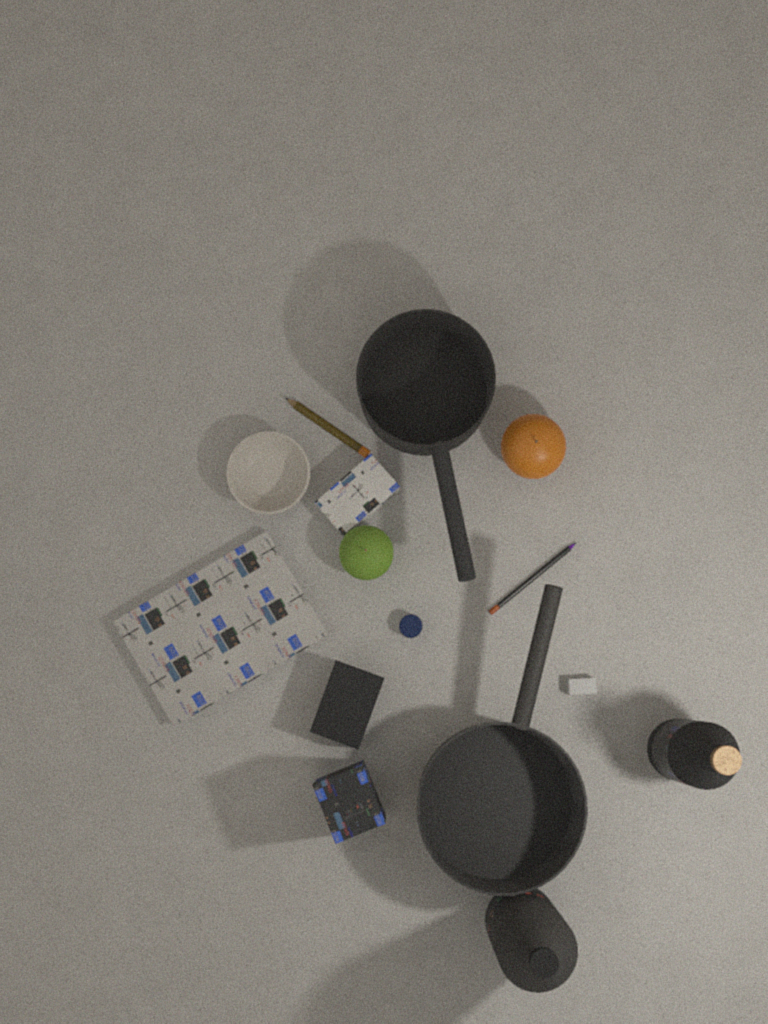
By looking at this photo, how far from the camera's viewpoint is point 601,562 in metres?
2.042

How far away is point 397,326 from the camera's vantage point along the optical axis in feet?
6.638

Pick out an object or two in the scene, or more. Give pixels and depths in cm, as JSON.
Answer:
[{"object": "book", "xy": [220, 628], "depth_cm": 202.1}, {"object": "pot", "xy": [429, 399], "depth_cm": 206.1}]

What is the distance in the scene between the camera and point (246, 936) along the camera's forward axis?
1.996 meters

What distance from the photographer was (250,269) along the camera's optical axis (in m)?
2.084

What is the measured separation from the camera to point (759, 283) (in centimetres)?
207.9

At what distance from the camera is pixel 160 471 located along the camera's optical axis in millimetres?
2057

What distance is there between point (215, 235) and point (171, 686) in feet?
1.892

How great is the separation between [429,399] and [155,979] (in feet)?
2.598

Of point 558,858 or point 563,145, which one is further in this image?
point 563,145

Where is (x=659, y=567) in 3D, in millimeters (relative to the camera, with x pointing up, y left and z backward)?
(-70, -345, -2042)

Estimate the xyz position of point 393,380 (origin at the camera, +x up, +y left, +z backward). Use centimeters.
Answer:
(16.7, -1.2, -206.4)

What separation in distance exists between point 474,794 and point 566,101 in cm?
89.3

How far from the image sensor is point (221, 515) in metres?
2.050

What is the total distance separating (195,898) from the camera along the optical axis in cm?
200.1

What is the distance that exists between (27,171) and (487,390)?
65.6 cm
